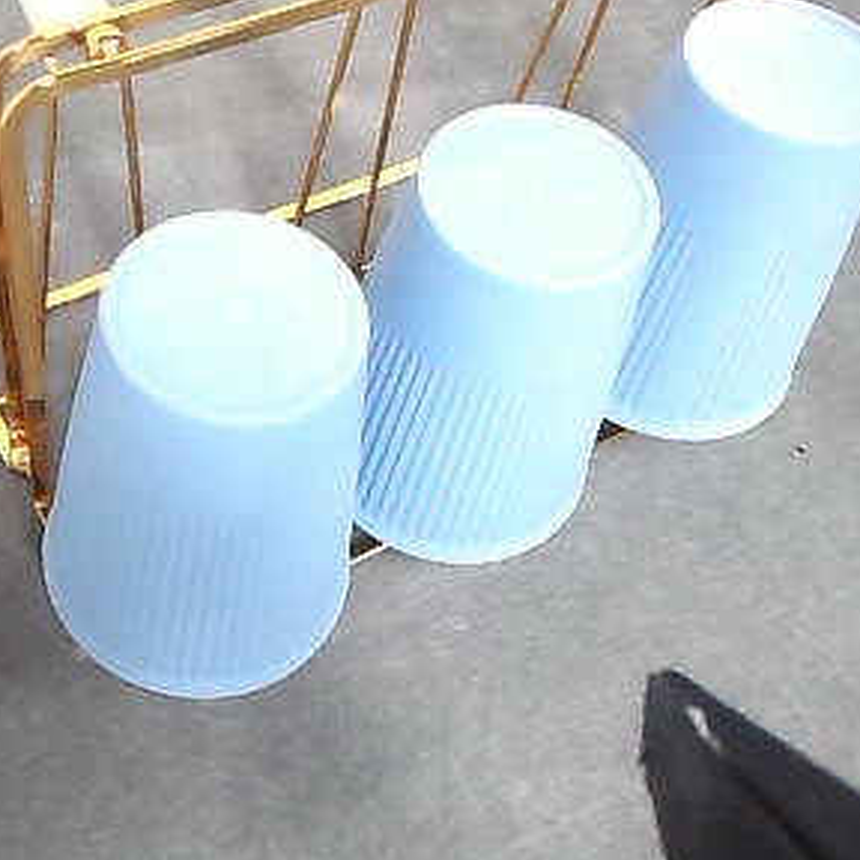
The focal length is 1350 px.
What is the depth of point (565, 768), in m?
0.399
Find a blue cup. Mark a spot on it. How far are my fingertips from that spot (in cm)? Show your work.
Where the fingertips would meet: at (296, 721), depth ≈ 12.3 cm
Blue cup: at (762, 126), depth ≈ 33.1 cm
Ahead = object depth − fingertip depth = 33.1 − 12.3 = 20.8 cm
Right of the fingertips ≈ 11.5 cm
Down from the fingertips ≈ -9.5 cm
Straight-line distance = √(ahead² + right² + down²) = √(20.8² + 11.5² + (-9.5)²) = 25.6 cm
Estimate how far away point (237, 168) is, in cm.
50.0
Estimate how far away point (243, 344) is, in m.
0.276
